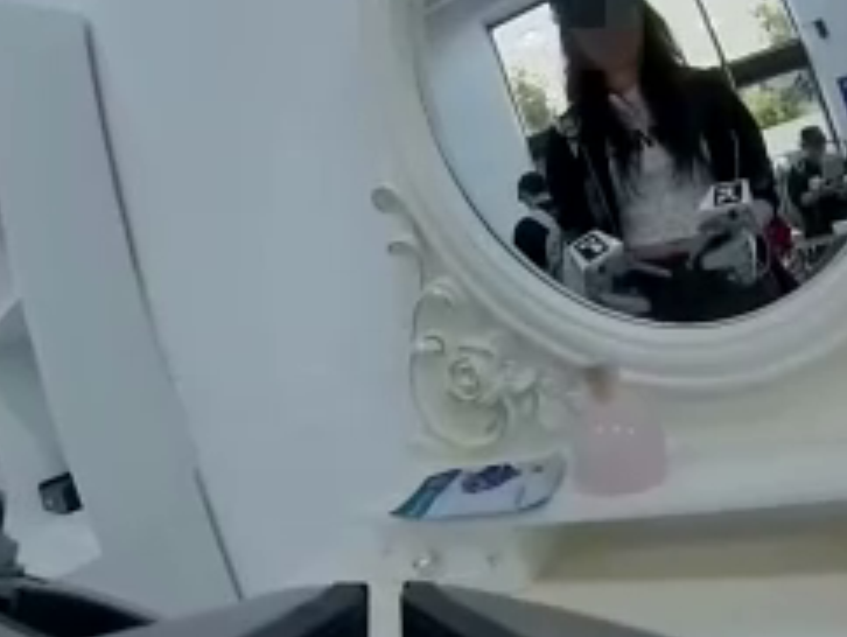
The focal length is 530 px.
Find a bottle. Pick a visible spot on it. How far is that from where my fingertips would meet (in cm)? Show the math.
Where the fingertips would meet: at (354, 566), depth ~ 10.7 cm
Bottle: at (617, 435), depth ~ 39.4 cm
Forward = object depth - fingertip depth = 39.4 - 10.7 = 28.7 cm
Right of the fingertips ~ 18.9 cm
Down from the fingertips ~ 4.1 cm
Total distance = sqrt(forward**2 + right**2 + down**2) = sqrt(28.7**2 + 18.9**2 + 4.1**2) = 34.6 cm
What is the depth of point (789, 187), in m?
0.376
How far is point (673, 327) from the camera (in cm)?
44.0
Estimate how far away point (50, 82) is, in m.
0.961
